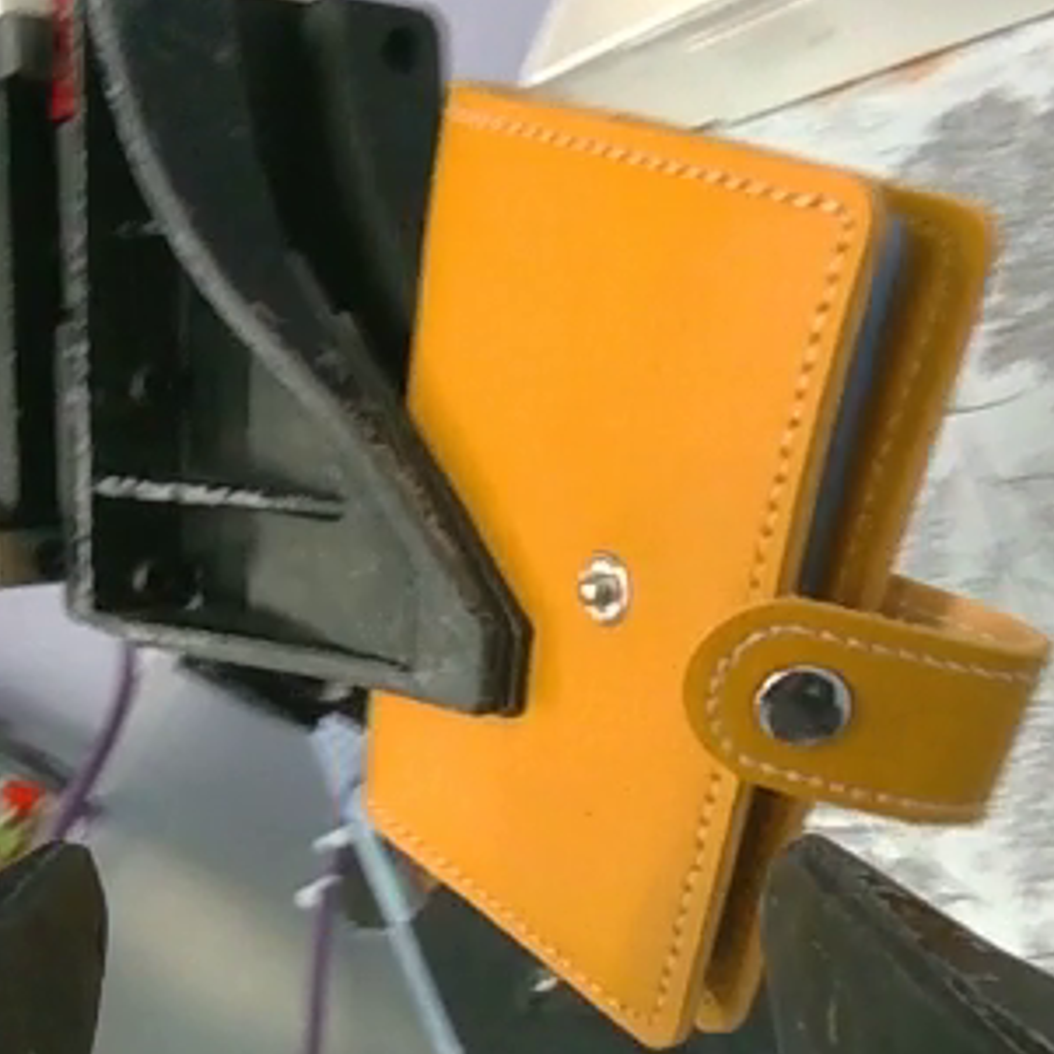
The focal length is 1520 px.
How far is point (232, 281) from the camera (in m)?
0.212
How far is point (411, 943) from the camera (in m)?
0.550
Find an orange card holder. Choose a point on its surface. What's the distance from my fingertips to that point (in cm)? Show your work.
Where the fingertips would meet: pixel (430, 873), depth ≈ 14.9 cm
Orange card holder: pixel (677, 281), depth ≈ 16.5 cm
Forward = object depth - fingertip depth = 16.5 - 14.9 = 1.6 cm
Right of the fingertips ≈ 2.7 cm
Down from the fingertips ≈ -6.2 cm
Distance = √(forward² + right² + down²) = √(1.6² + 2.7² + (-6.2)²) = 6.9 cm
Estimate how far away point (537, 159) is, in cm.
18.0
